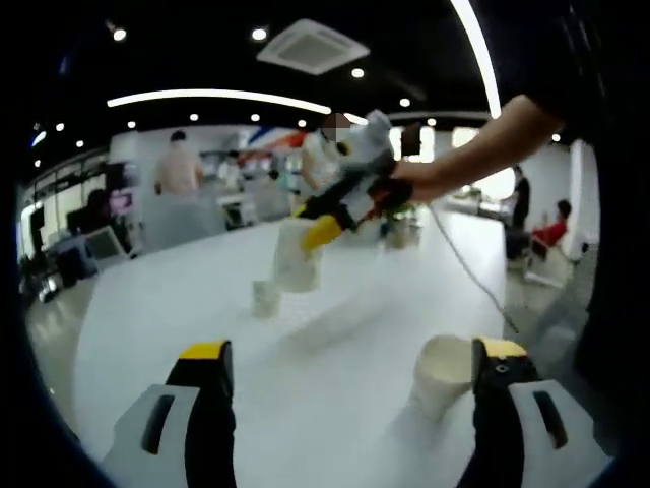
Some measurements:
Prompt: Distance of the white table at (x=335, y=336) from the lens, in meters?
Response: 0.368

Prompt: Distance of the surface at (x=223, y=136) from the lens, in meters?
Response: 4.048

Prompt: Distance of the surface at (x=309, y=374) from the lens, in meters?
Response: 0.281

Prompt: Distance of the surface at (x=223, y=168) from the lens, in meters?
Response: 3.449

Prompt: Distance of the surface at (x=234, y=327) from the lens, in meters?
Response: 0.363

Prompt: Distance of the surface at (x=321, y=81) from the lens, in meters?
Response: 3.084

